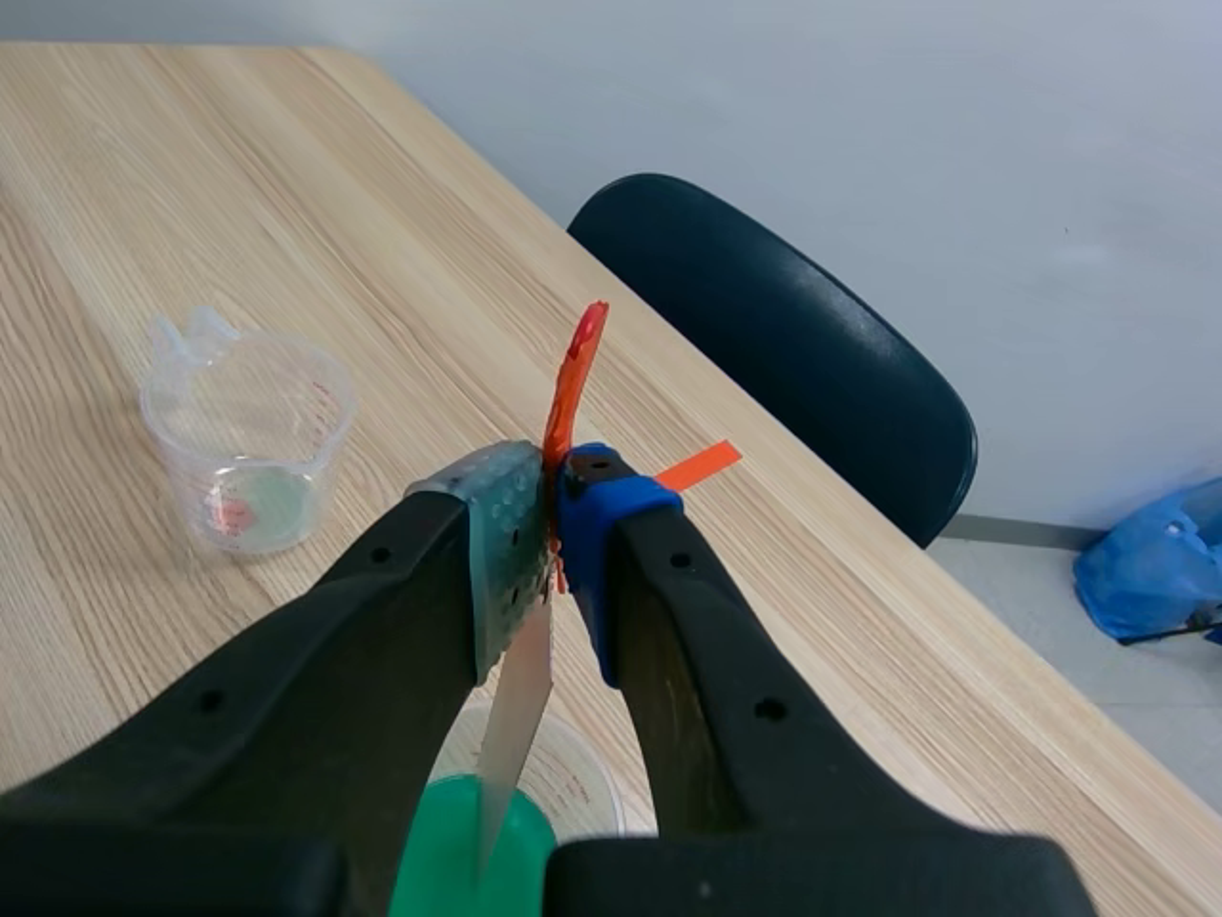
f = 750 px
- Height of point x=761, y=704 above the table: 31 centimetres
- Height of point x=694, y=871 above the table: 32 centimetres
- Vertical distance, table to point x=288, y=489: 7 centimetres
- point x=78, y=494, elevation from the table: 0 centimetres
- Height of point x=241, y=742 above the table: 30 centimetres
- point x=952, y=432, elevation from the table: 6 centimetres
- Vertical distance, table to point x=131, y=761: 30 centimetres
